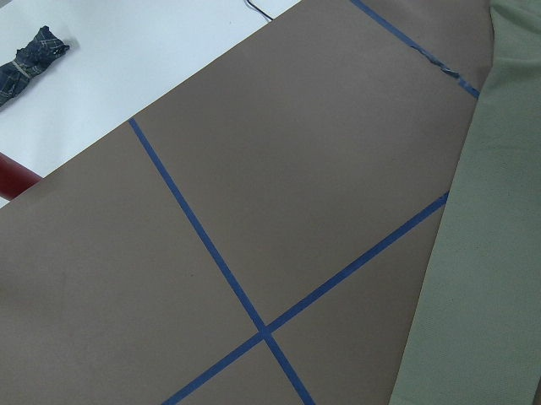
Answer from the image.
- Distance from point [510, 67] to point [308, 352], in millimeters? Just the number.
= 454
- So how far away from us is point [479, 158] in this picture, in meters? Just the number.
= 0.486
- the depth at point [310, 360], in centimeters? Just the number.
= 44.0
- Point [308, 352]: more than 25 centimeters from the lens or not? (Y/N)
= Y
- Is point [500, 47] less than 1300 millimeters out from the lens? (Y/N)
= Y
